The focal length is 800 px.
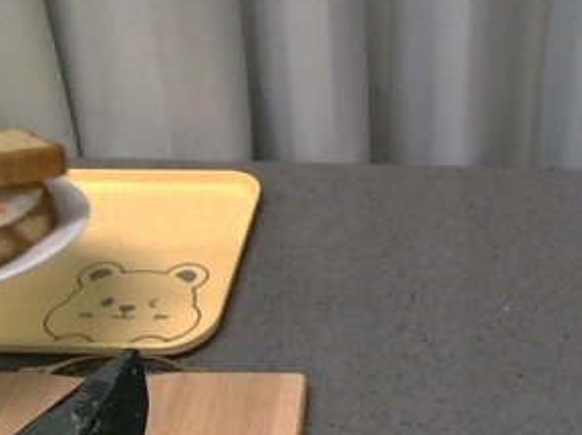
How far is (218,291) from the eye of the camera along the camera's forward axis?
581 mm

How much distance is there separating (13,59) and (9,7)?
4.9 centimetres

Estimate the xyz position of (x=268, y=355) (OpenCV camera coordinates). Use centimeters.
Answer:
(-1.3, 8.9, 52.6)

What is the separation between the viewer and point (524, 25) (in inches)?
27.28

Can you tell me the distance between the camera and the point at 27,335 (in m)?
0.560

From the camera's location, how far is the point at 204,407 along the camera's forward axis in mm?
468

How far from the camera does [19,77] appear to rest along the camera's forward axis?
73.6 cm

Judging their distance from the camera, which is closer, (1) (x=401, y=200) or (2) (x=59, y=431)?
(2) (x=59, y=431)

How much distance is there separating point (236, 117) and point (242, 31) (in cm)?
8.0

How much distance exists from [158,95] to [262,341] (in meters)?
0.288

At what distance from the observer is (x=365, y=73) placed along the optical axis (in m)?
0.721

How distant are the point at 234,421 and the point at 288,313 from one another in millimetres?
119

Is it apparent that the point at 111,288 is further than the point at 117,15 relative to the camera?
No

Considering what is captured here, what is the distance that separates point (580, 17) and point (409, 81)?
16.3 cm

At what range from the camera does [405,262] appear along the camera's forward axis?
0.602 metres

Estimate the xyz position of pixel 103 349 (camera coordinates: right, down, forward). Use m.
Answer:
(-0.117, 0.083, 0.531)

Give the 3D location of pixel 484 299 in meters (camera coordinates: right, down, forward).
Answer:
(0.136, 0.058, 0.555)

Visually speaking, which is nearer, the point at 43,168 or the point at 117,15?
the point at 43,168

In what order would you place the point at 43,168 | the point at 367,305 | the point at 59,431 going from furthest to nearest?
the point at 367,305 → the point at 43,168 → the point at 59,431

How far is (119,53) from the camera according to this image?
2.363 feet

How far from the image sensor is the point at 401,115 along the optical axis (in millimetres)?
753

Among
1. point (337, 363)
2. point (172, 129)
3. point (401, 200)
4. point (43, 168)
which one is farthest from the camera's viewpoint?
point (172, 129)
